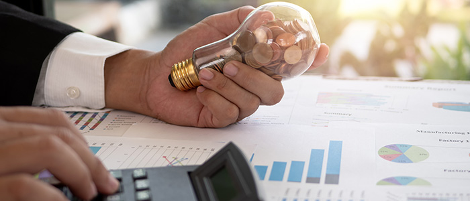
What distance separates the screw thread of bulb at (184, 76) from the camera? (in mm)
629 millimeters.
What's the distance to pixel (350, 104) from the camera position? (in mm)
679 millimeters.
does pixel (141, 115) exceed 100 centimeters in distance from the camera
No.
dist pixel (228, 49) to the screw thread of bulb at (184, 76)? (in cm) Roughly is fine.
5 centimeters.
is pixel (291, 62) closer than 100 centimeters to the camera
Yes.
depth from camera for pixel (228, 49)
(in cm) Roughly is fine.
61 centimeters.
